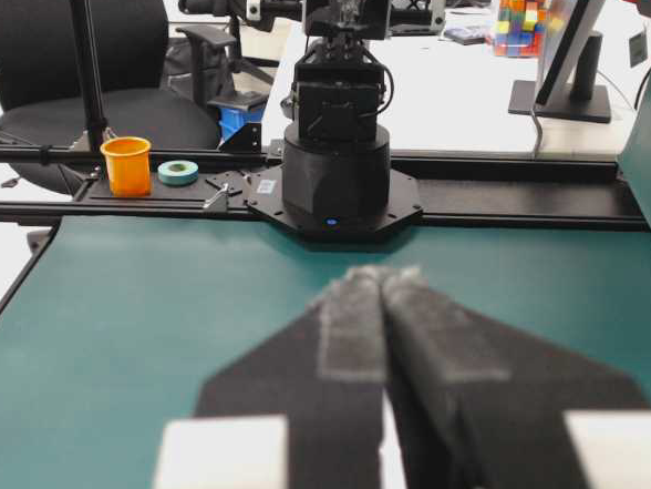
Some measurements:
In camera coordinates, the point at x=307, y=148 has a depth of 0.76 m.
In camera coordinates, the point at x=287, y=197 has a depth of 0.81 m.
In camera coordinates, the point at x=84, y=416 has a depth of 0.53 m.
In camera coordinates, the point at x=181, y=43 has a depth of 2.77 m.
